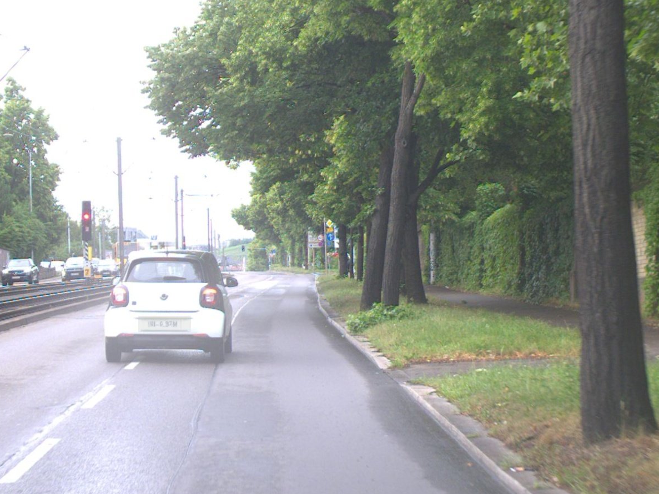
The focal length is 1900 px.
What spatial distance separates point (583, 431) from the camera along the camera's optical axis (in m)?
13.5

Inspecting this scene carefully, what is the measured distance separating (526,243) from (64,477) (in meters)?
42.5

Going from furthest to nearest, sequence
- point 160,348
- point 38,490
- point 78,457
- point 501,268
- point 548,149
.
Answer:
point 501,268 > point 548,149 > point 160,348 > point 78,457 > point 38,490

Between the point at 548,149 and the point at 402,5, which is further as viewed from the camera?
the point at 548,149

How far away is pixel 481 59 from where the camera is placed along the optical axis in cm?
3247

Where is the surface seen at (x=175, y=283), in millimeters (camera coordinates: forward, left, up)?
(24784, 2014, -472)

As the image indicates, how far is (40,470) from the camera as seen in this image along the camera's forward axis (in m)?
13.1

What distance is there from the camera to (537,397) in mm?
16538

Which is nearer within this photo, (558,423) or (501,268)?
(558,423)

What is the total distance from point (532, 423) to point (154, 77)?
30871 millimetres

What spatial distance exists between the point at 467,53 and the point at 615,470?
20.4 m

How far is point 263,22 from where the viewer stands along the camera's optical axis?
40755 mm

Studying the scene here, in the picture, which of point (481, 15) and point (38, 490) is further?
point (481, 15)

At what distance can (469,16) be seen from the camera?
106ft

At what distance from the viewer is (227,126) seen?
43.2 meters

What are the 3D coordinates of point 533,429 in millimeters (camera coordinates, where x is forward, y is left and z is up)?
(14451, -1540, -1376)

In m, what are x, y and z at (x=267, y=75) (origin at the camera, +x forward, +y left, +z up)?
(40.79, 1.32, 3.66)

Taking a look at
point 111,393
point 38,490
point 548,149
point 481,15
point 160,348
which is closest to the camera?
point 38,490

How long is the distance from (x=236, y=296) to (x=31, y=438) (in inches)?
405

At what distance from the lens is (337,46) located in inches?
1567

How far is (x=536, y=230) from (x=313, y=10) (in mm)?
14092

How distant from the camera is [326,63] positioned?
4071 cm

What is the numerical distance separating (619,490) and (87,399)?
9407 millimetres
